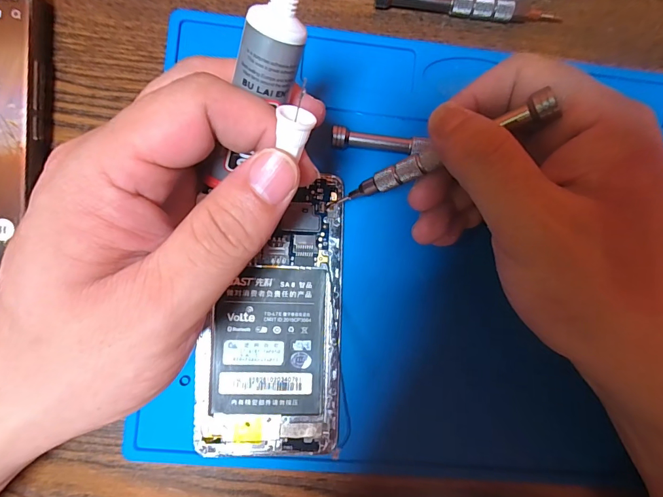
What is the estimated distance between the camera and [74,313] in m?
0.102

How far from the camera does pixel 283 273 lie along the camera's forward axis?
0.193m

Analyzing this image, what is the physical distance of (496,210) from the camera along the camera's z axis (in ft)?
0.411

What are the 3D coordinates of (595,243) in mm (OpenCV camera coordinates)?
(82, -2, 115)

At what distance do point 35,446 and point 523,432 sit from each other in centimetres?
21.1

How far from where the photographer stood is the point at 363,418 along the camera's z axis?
0.651 ft

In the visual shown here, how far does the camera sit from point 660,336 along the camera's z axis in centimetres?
12.0

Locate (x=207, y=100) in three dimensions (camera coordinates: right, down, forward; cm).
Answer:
(-3.6, -4.3, 10.9)

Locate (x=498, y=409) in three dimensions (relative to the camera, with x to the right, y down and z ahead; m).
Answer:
(0.089, 0.085, 0.200)

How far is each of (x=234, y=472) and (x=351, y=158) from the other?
17.4cm

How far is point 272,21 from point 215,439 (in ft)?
0.608

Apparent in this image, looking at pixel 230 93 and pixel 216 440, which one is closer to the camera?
pixel 230 93

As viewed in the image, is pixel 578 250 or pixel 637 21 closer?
pixel 578 250

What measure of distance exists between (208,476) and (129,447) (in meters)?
0.041

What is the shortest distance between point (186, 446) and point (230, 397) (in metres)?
0.032

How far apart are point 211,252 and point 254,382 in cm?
10.4

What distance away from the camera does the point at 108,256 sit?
106 millimetres

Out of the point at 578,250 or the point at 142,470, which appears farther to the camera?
the point at 142,470

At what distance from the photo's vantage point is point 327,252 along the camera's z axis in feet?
0.631

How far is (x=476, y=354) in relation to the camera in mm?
200

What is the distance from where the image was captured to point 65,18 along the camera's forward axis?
194 millimetres
